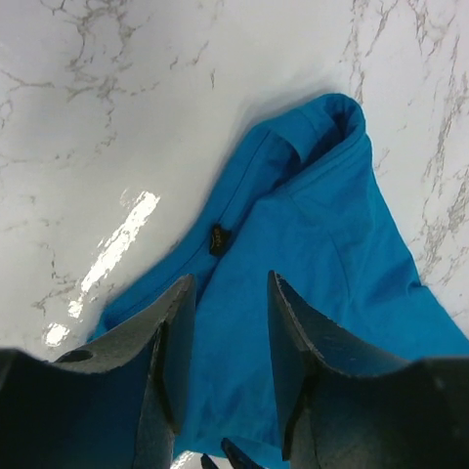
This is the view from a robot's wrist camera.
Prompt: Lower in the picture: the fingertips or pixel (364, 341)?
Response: Pixel (364, 341) is lower in the picture.

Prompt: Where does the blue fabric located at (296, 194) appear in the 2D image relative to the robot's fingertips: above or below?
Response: The blue fabric located at (296, 194) appears above the robot's fingertips in the 2D image.

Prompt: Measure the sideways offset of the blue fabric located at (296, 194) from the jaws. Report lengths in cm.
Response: Seen from the wrist camera, the blue fabric located at (296, 194) is offset from the fingertips by 3.8 centimeters to the right.

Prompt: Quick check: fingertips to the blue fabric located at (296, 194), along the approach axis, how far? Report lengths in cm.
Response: The forward offset of the blue fabric located at (296, 194) from the gripper's fingertips along the approach axis is 7.6 centimeters.

